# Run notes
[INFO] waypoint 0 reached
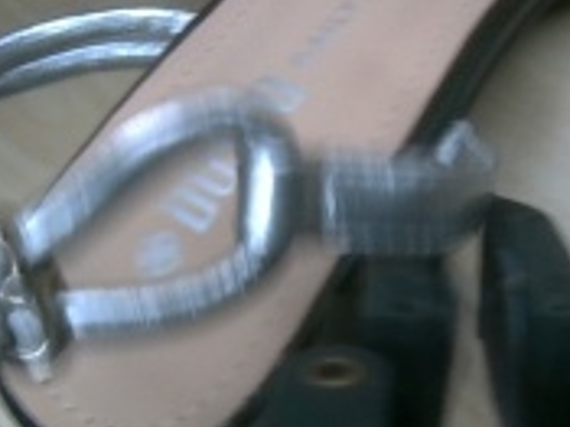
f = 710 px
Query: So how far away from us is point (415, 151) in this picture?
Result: 93 mm
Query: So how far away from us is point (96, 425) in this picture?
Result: 97 mm
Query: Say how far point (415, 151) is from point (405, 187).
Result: 8 mm
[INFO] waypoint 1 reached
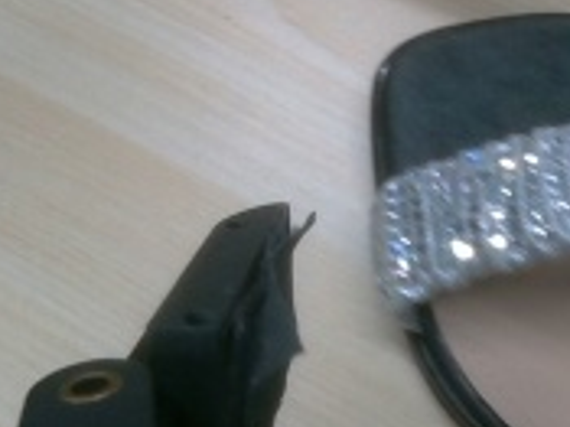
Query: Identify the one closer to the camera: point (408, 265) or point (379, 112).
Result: point (408, 265)
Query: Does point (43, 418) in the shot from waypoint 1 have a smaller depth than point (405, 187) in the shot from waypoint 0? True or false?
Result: true
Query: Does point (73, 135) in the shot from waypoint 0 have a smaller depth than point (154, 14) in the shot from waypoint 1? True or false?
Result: true
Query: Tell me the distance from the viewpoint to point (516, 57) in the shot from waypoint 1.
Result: 166 mm
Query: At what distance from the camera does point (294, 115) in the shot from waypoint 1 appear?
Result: 199 mm
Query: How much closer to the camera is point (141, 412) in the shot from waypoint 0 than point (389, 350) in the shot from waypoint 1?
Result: 78 mm
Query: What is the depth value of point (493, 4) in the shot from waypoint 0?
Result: 105 mm
